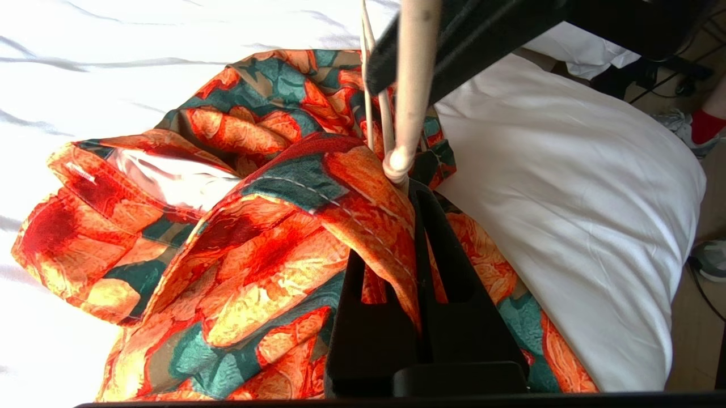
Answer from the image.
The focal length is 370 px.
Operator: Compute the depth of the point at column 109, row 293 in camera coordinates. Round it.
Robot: approx. 22cm
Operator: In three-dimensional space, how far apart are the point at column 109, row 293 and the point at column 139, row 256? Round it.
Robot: approx. 3cm
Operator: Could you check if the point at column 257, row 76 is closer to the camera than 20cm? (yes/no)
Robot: no
